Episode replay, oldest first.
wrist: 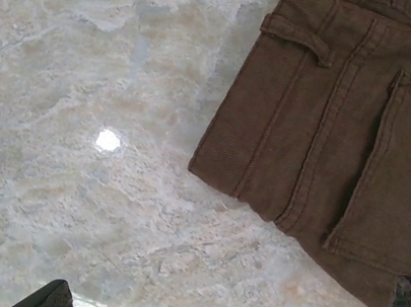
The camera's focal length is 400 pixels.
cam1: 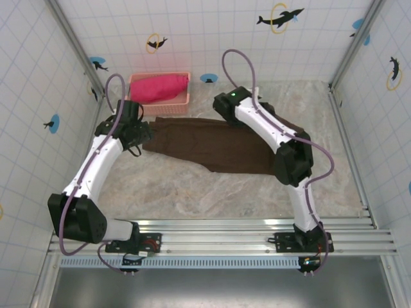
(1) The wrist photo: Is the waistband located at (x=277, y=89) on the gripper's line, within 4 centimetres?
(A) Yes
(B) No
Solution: A
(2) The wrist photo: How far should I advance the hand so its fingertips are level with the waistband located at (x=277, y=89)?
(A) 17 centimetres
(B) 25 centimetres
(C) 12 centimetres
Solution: A
